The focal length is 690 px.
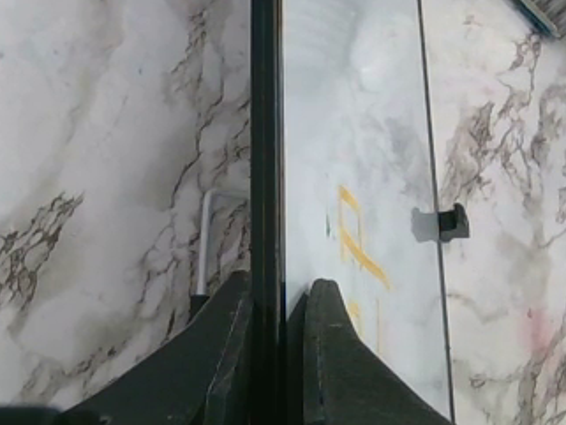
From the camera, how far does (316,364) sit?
3.83 inches

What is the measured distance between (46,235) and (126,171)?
0.171 ft

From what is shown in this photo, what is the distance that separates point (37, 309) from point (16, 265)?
0.023 meters

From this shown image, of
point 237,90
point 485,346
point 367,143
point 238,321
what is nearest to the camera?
point 238,321

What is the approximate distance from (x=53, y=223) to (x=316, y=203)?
21.4cm

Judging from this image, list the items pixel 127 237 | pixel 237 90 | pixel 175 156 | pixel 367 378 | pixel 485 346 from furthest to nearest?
1. pixel 485 346
2. pixel 237 90
3. pixel 175 156
4. pixel 127 237
5. pixel 367 378

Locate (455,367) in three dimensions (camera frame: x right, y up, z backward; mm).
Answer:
(107, -96, -423)

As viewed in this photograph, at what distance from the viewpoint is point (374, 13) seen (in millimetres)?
260

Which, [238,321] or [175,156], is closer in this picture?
[238,321]

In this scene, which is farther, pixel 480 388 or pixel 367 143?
pixel 480 388

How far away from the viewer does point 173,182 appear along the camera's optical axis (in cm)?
36.9

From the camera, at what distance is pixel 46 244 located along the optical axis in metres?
0.331

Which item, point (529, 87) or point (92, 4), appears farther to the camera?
point (529, 87)

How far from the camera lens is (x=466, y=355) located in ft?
1.411

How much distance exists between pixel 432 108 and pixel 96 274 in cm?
25.8

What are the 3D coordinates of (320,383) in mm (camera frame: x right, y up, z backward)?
(5, -22, -90)

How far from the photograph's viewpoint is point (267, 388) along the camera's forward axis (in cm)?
11.9

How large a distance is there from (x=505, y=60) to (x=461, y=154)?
103mm

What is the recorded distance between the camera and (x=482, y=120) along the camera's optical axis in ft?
1.618

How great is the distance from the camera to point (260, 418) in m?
0.117

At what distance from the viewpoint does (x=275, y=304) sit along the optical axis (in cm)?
12.5

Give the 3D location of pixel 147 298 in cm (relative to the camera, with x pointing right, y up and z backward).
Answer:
(-6.7, -4.3, -34.6)
